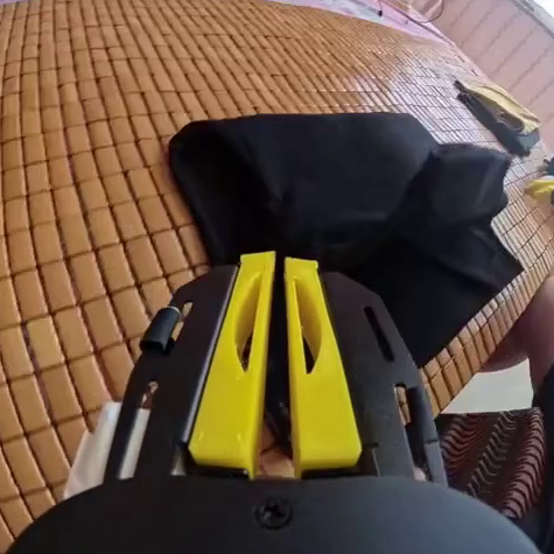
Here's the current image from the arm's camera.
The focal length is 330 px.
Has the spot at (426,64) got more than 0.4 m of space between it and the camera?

yes

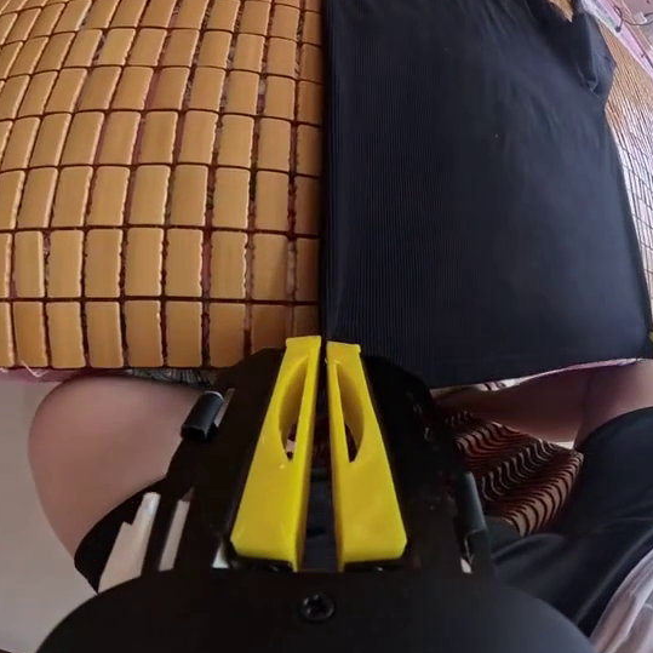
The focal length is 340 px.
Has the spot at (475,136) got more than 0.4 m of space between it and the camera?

no

